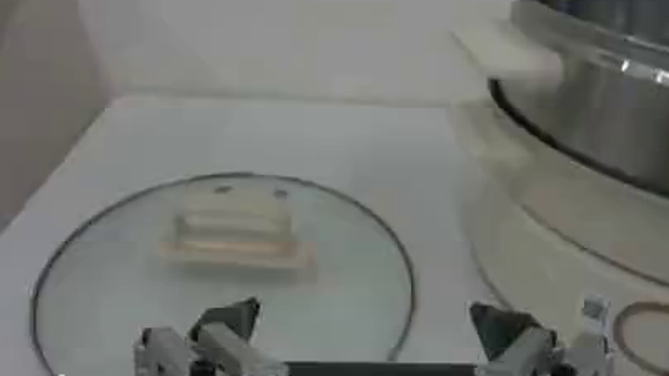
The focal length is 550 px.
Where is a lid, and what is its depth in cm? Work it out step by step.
Position in the image: (208, 242)
Edge pixels: (33, 340), (396, 238)
Size in the image = sqrt((396 - 33)**2 + (340 - 238)**2) = 377 px
Physical size ~ 28.8 cm
Depth = focal length * physical size / size in the image = 550 * 28.8 / 377 = 42.0 cm
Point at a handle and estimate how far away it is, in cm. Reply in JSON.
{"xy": [513, 59], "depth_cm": 31.5}
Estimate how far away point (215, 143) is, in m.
0.617
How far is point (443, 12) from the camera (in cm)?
66.2
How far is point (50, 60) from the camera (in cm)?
70.5
